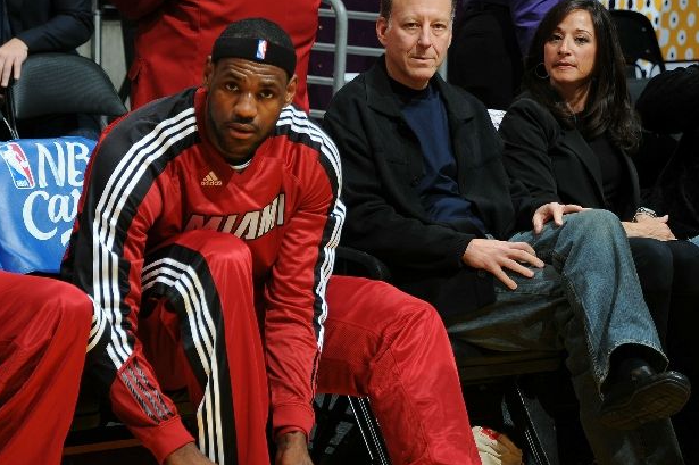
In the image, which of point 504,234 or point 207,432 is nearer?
point 207,432

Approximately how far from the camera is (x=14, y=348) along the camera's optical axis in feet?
21.4

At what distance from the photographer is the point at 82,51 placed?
12.9 meters

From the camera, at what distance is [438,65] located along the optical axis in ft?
29.0

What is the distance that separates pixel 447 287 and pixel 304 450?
60.0 inches

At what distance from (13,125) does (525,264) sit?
230 centimetres

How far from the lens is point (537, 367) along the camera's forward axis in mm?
8659

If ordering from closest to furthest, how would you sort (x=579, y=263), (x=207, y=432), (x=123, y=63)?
1. (x=207, y=432)
2. (x=579, y=263)
3. (x=123, y=63)

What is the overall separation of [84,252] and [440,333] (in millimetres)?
1133

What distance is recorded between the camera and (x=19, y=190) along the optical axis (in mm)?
8645

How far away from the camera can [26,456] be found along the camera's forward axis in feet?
21.1

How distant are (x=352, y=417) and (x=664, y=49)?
6.28m

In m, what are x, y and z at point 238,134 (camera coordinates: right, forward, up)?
(-0.26, 6.98, 0.22)

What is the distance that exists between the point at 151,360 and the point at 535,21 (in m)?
3.81

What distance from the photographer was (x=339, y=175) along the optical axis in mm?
7625

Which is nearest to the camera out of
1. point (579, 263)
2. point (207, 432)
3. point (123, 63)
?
point (207, 432)

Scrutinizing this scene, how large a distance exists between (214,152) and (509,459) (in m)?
1.83

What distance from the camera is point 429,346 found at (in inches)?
293

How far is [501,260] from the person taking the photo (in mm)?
8416

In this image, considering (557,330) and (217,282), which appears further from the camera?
(557,330)

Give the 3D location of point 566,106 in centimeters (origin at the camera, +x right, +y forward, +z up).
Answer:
(68, 956, 40)

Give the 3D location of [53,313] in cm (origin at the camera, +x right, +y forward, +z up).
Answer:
(-63, 647, -17)
